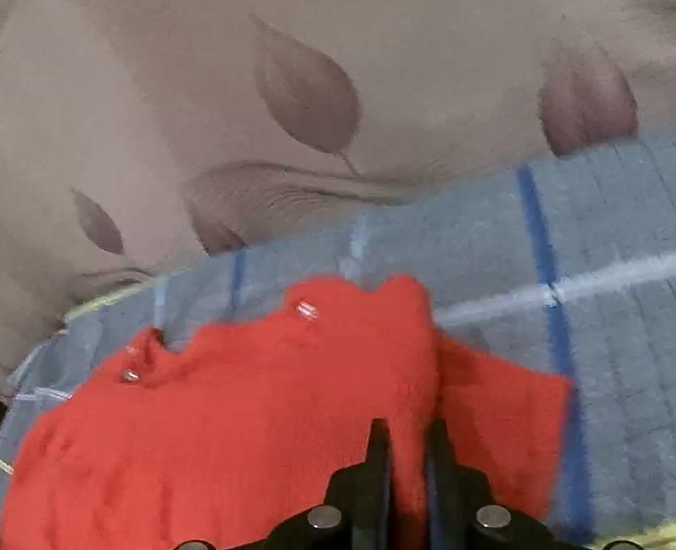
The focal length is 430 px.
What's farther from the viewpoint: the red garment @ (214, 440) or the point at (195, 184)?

the point at (195, 184)

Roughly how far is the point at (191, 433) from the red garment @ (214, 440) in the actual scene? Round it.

2 centimetres

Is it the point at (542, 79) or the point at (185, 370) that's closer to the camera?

the point at (542, 79)

